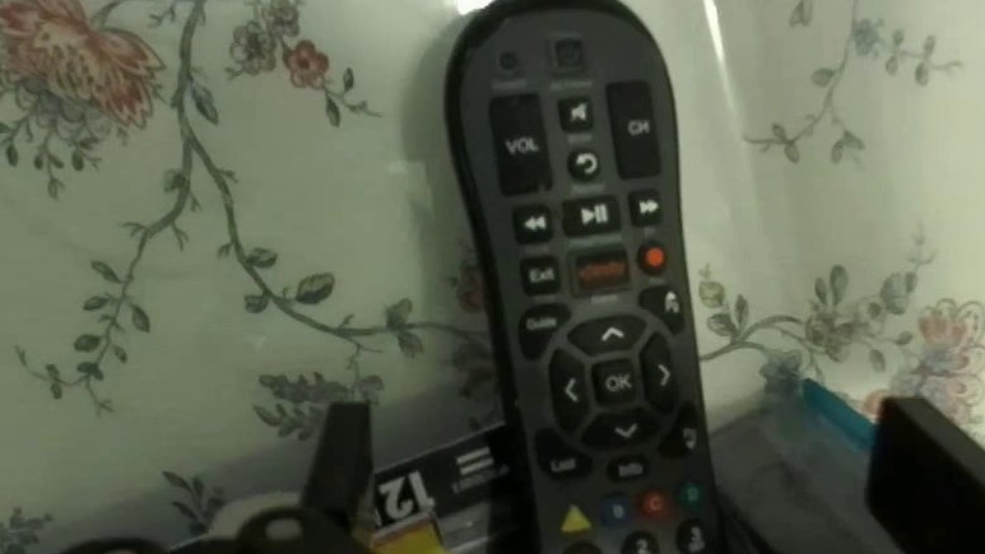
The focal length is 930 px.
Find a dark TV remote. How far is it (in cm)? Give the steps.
Location: (562, 126)
Edges: (490, 328), (687, 302)
Size in pixels = √((687 - 490)² + (328 - 302)²) = 199 px
Actual size ≈ 4.5 cm
Distance = focal length × actual size / size in pixels = 930 × 4.5 / 199 = 21.0 cm
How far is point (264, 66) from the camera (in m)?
0.213
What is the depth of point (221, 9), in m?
0.209
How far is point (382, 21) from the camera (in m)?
0.215
